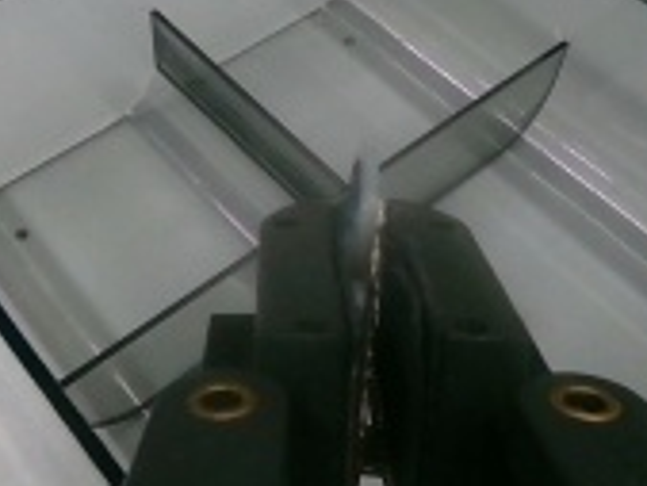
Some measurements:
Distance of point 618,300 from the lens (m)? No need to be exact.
around 0.16 m
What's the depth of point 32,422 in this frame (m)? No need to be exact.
around 0.15 m
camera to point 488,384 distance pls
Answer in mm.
around 75 mm
